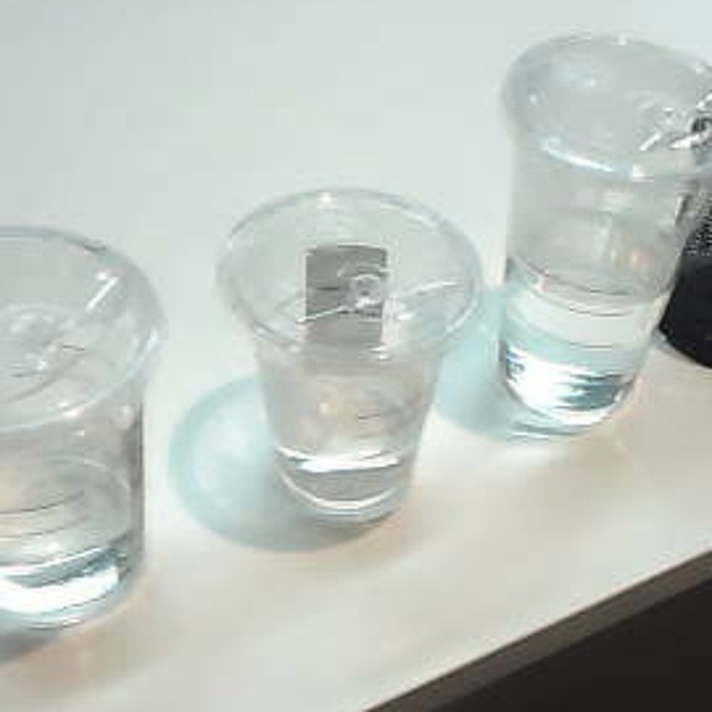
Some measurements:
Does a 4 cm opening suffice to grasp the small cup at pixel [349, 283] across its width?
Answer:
No.
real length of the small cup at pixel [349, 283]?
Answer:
11.7 cm.
